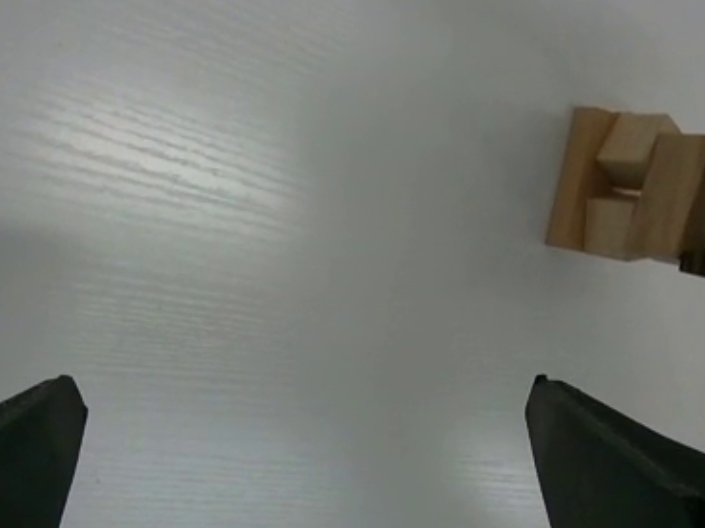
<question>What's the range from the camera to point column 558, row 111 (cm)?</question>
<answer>~39.4 centimetres.</answer>
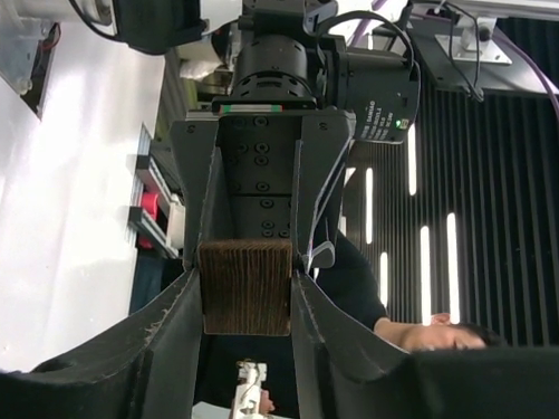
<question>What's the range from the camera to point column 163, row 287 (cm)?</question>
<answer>~113.9 centimetres.</answer>
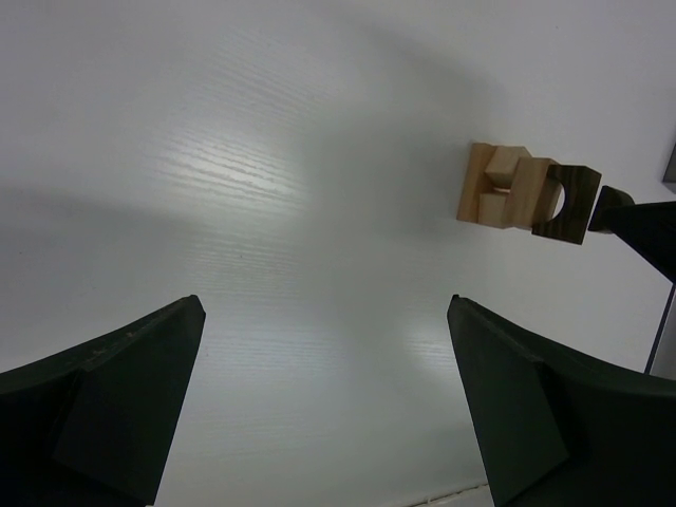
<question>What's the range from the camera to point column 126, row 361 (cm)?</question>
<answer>~9.7 centimetres.</answer>
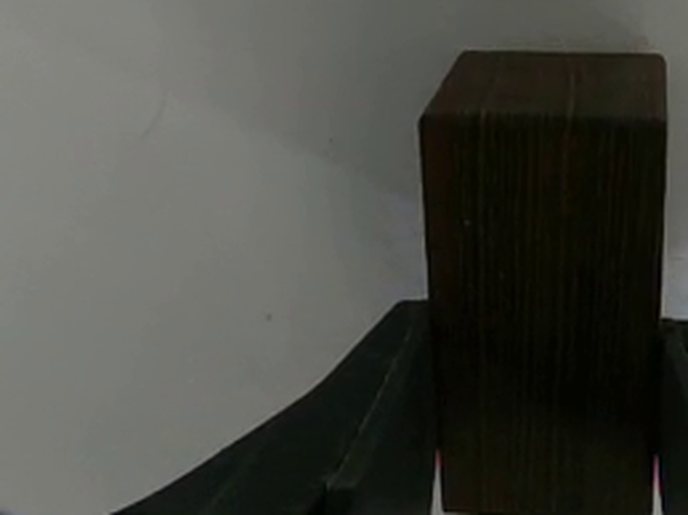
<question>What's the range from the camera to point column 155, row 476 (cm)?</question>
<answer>~20.8 centimetres.</answer>
